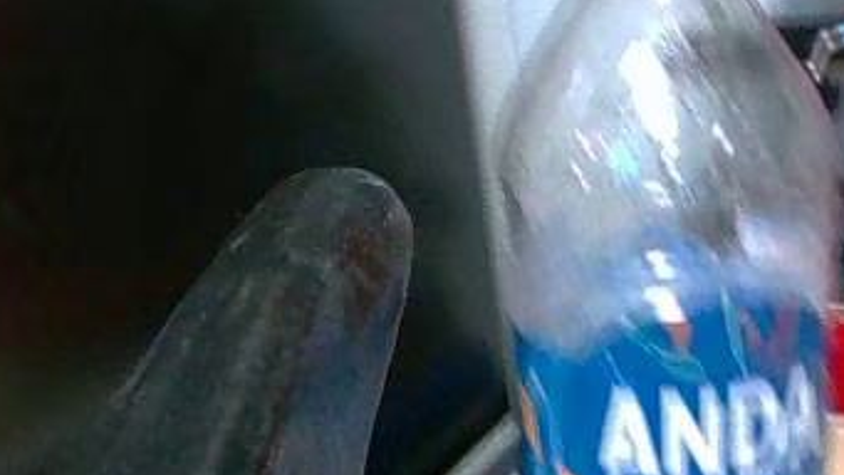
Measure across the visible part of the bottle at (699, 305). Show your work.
True span ≈ 5.6 cm
Endpoints: (506, 305), (827, 305)
Span in the image = 827 − 506 = 321 px
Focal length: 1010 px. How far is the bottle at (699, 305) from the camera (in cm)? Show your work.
Distance = focal length × true span / span in the image = 1010 × 5.6 / 321 = 17.6 cm
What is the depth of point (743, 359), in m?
0.160
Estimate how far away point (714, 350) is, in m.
0.159
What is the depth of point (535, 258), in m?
0.174
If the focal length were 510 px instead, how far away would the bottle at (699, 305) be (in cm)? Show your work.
Distance = focal length × true span / span in the image = 510 × 5.6 / 321 = 8.9 cm
